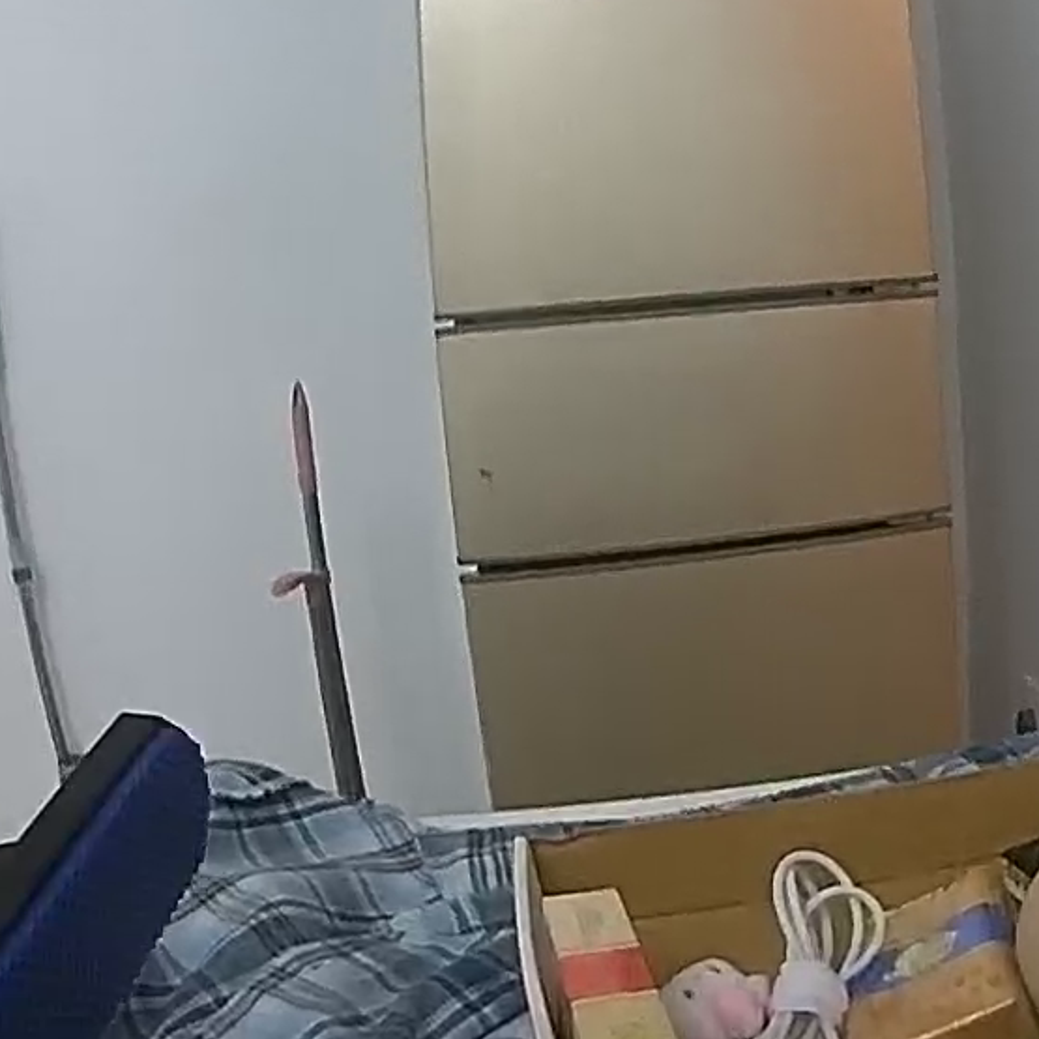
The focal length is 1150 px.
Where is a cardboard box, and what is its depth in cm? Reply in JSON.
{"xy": [691, 878], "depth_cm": 39.5}
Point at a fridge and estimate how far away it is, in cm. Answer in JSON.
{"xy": [691, 388], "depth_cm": 113.9}
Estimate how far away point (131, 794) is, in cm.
9.3
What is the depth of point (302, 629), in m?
1.576
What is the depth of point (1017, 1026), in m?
0.267
